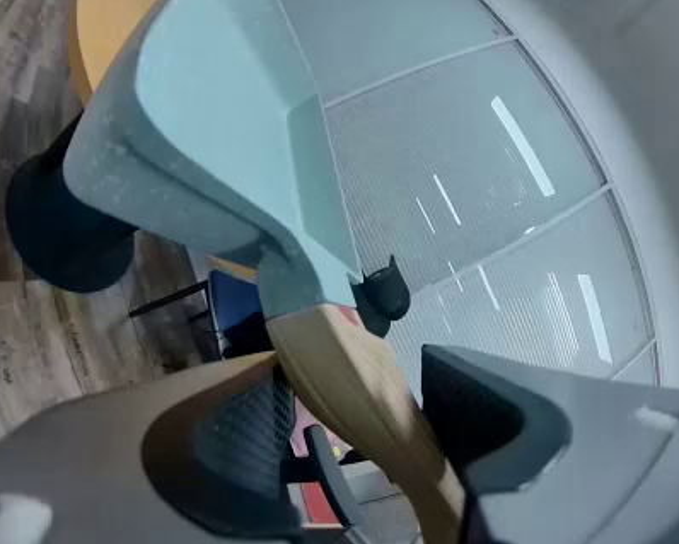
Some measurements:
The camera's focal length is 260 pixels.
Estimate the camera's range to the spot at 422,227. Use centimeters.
roughly 117.1cm
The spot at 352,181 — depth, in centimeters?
roughly 121.4cm
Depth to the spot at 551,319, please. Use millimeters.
roughly 1090mm
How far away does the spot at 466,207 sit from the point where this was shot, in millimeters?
roughly 1128mm
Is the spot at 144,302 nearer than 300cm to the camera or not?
yes
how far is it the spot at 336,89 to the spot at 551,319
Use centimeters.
roughly 170.5cm
